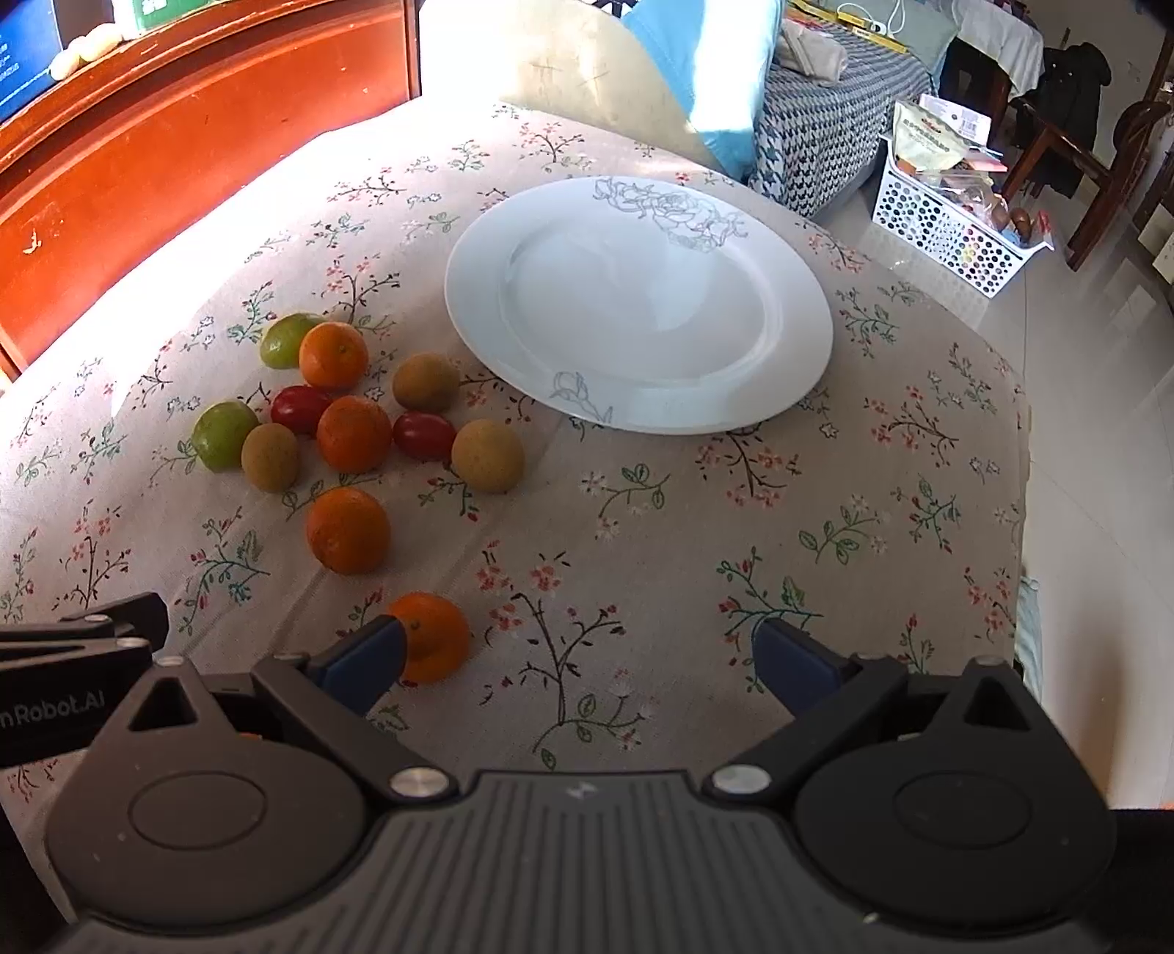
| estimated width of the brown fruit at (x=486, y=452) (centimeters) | 2.8 |
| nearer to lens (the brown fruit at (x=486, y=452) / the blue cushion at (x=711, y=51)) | brown fruit |
